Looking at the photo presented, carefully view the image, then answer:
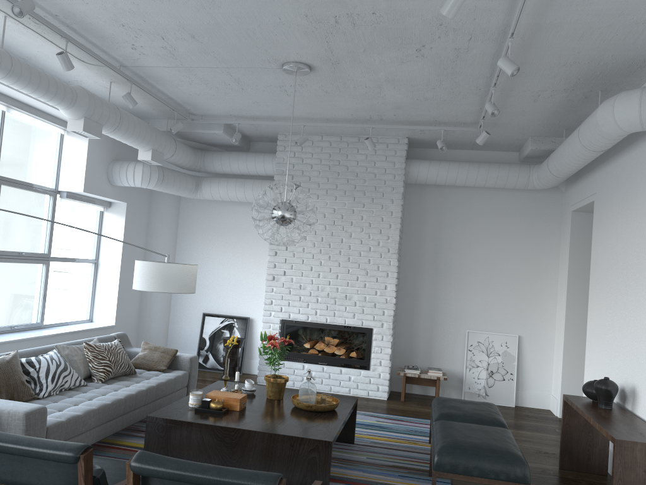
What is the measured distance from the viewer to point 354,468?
4.27 m

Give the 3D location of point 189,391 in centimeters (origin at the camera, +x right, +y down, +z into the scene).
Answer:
(-133, 148, 556)

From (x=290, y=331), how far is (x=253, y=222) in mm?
2653

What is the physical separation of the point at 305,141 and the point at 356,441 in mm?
3305

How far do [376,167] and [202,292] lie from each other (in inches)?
119

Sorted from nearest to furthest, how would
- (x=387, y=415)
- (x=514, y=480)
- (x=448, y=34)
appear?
(x=514, y=480) → (x=448, y=34) → (x=387, y=415)

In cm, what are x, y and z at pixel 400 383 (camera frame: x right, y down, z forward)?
(101, 183, 731)

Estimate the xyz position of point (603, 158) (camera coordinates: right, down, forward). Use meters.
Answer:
(2.78, -0.83, 5.54)

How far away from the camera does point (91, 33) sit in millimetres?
4451

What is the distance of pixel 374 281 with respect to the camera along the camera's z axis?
687 cm

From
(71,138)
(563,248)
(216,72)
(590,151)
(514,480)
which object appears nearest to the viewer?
(514,480)

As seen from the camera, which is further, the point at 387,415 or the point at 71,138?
the point at 71,138

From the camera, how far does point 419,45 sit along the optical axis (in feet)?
13.7

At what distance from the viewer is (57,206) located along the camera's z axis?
36967mm

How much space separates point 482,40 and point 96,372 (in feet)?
13.2

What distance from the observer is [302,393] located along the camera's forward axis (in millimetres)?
4467

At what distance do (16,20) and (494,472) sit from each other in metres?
4.69

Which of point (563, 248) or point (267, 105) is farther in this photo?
point (563, 248)

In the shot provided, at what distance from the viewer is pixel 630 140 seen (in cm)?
480

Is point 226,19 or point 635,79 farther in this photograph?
point 635,79

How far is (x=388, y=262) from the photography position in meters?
6.86

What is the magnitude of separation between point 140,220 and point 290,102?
9.82ft

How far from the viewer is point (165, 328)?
7.90m
